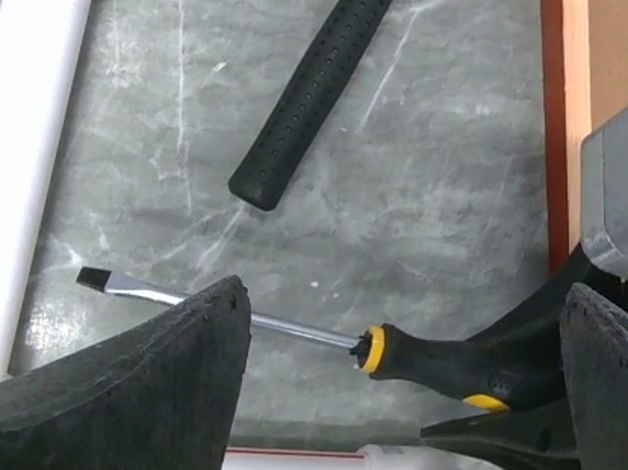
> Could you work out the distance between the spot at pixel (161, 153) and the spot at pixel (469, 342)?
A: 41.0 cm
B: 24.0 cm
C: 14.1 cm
C
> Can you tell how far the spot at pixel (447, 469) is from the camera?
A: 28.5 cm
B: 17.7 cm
A
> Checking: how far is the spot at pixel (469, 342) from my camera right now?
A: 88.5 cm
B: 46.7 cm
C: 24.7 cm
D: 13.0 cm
C
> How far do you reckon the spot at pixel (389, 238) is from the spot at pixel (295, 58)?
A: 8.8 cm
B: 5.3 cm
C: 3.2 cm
A
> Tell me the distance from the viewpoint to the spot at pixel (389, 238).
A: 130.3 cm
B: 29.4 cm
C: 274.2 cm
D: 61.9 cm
B
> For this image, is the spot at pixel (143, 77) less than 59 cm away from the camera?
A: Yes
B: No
A
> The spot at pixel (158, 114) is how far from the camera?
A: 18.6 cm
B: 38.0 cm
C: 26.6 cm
C
